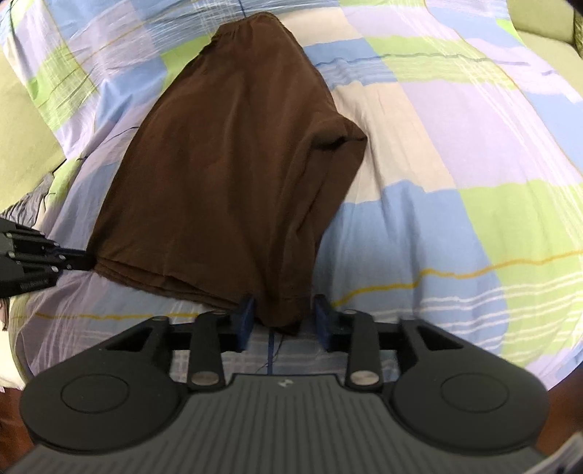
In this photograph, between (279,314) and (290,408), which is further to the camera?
(279,314)

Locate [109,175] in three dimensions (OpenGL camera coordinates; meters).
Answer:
(-0.220, 0.074, -0.278)

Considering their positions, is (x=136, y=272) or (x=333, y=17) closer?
(x=136, y=272)

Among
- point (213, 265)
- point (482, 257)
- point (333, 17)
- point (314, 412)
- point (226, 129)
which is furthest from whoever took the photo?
point (333, 17)

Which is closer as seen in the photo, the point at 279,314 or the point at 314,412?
the point at 314,412

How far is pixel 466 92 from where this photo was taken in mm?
196

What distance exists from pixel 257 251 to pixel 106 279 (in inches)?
5.98

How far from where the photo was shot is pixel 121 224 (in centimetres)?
22.2

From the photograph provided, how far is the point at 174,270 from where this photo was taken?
0.591 feet

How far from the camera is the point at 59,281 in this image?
216mm

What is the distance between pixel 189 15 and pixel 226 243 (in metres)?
0.439

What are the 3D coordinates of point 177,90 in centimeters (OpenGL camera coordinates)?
(-14.2, 18.8, -29.7)

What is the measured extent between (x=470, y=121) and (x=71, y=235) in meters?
0.444

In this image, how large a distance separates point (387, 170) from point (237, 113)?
0.145 m

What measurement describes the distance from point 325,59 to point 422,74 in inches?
4.56

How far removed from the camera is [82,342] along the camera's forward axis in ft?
0.581

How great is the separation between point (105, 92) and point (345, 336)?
0.560m

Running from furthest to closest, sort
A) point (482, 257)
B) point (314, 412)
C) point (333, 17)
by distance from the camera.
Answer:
1. point (333, 17)
2. point (482, 257)
3. point (314, 412)

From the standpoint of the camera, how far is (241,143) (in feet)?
0.702

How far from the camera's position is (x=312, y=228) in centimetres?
16.1

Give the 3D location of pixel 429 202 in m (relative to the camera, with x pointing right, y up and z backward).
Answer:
(0.092, 0.021, -0.155)

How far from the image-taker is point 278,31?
267 millimetres

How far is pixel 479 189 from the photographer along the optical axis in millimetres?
149
